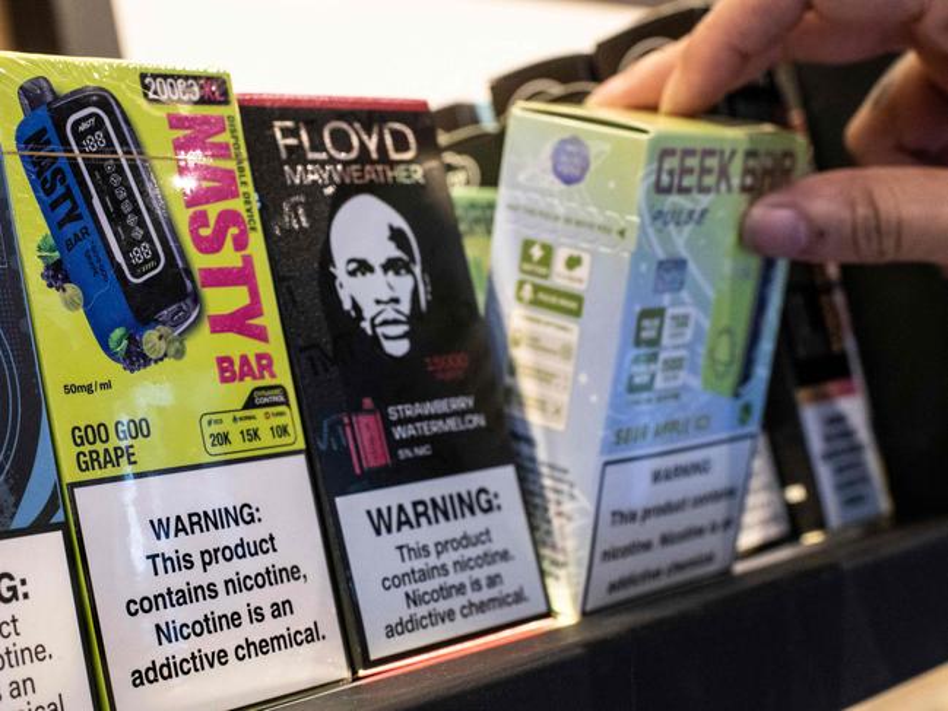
Edge to edge, how wide is the green and blue box at pixel [633, 336]?
Answer: About 6.1 centimetres
teleop here, will the warning label at pixel [440, 559] fit between the pads at 6 centimetres open?
Answer: Yes
Distance of the warning label at pixel [440, 559] from the lens?
Answer: About 35.3 centimetres
How far are the warning label at pixel [440, 559] and the green and blue box at pixel [633, 336] from each other?
Answer: About 6.8 centimetres
The green and blue box at pixel [633, 336] — real length?
Answer: About 10.8 centimetres
